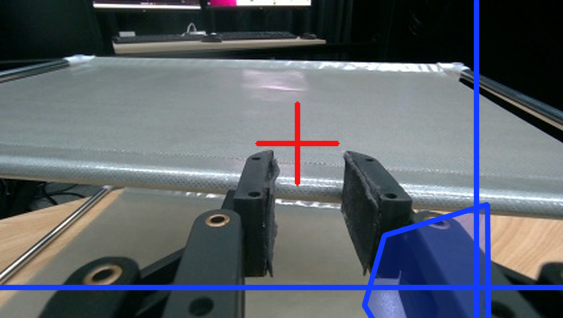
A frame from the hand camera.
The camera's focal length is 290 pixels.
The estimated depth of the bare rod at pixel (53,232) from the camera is 36 centimetres.
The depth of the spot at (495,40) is 111 centimetres.
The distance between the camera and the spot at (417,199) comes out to 11 centimetres.
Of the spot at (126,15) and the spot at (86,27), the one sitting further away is the spot at (126,15).
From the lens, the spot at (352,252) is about 34 centimetres away.
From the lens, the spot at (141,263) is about 32 centimetres away.
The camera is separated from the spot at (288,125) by 20 centimetres.
